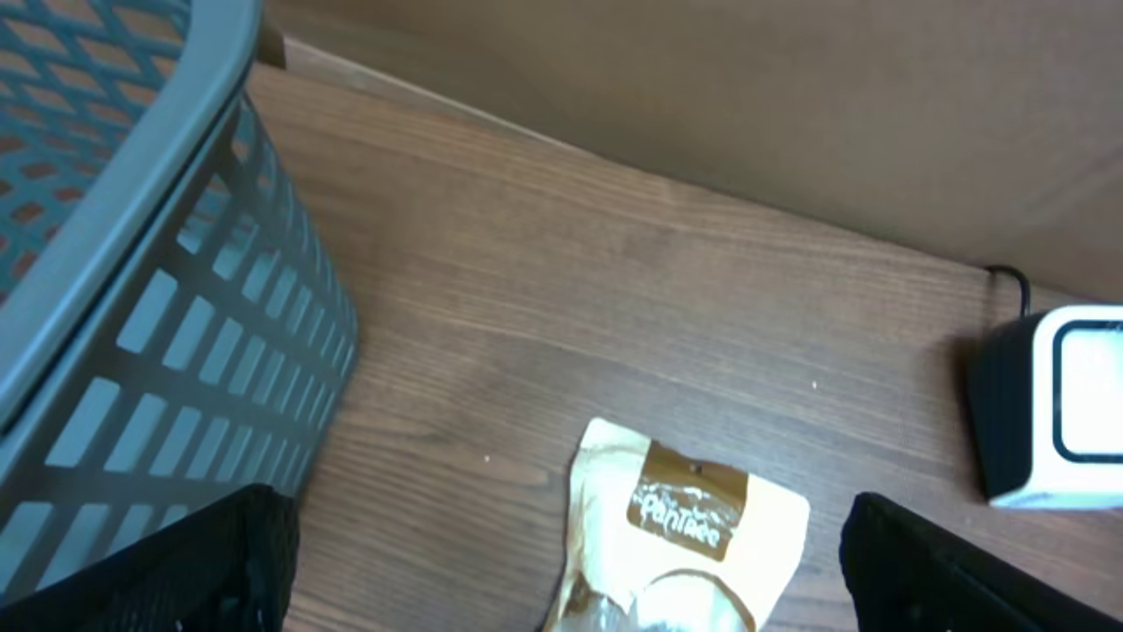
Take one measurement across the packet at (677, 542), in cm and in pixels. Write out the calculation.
Real span ≈ 14.8 cm
Endpoints: (569, 524), (797, 563)
Span in pixels = √((797 − 569)² + (563 − 524)²) = 231 px
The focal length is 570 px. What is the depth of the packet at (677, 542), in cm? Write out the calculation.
Distance from the camera = focal length × real span ÷ span in pixels = 570 × 14.8 ÷ 231 = 36.5 cm
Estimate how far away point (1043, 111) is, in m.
0.317
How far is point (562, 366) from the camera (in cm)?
41.7
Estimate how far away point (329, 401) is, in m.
0.358
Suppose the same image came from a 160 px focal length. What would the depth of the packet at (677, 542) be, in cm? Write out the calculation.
Distance from the camera = focal length × real span ÷ span in pixels = 160 × 14.8 ÷ 231 = 10.3 cm
